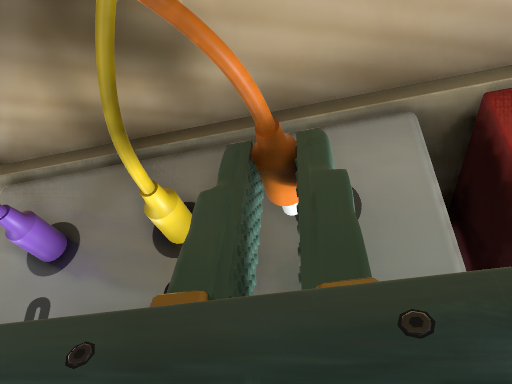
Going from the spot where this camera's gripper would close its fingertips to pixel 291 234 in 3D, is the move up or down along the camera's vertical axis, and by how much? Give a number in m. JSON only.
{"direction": "down", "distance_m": 0.030}

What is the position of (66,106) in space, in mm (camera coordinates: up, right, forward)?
(43, -96, 212)

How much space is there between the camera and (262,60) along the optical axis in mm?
192

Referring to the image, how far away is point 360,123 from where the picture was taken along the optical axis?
20.9 cm

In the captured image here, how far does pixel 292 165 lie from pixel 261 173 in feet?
0.037

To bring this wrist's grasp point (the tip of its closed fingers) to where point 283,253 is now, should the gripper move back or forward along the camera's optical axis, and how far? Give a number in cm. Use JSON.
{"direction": "forward", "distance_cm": 3.1}

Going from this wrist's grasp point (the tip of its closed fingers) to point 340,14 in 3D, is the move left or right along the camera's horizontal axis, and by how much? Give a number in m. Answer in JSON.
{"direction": "right", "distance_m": 0.026}

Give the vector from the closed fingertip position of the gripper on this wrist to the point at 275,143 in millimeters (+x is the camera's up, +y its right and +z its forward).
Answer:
(4, -2, -19)

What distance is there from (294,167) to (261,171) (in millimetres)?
11

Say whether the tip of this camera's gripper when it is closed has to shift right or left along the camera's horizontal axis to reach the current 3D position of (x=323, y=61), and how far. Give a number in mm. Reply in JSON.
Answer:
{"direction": "right", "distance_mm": 23}

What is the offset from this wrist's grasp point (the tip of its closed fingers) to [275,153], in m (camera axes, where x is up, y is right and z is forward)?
(0.001, -0.002, -0.016)

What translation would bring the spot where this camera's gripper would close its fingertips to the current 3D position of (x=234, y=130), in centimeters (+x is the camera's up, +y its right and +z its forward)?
(2.1, -2.0, 6.8)

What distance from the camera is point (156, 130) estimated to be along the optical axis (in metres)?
0.230

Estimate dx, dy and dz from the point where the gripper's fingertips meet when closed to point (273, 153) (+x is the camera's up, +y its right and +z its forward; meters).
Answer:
(0.001, -0.003, -0.016)

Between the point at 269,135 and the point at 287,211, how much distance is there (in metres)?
0.048

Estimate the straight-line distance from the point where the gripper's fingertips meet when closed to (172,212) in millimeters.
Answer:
55

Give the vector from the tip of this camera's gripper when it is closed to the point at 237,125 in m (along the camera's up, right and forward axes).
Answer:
(0.024, -0.018, 0.069)

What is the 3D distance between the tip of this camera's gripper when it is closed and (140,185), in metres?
0.057

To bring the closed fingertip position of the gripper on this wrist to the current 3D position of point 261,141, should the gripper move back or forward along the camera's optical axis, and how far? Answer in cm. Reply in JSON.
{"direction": "back", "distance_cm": 2.0}

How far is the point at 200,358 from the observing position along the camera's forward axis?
0.060m
